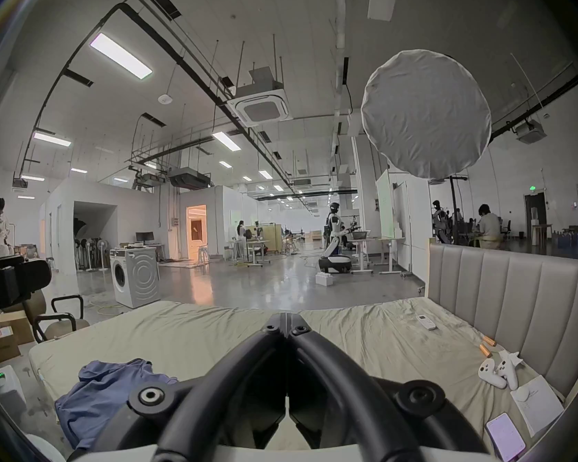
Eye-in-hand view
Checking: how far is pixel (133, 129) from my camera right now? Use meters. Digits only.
5.134
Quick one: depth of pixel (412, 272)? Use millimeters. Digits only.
3018
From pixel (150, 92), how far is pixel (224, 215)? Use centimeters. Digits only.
515.5
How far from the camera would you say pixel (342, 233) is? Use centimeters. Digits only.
409.9
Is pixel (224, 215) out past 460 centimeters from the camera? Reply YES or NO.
YES
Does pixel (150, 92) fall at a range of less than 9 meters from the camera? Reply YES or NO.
YES
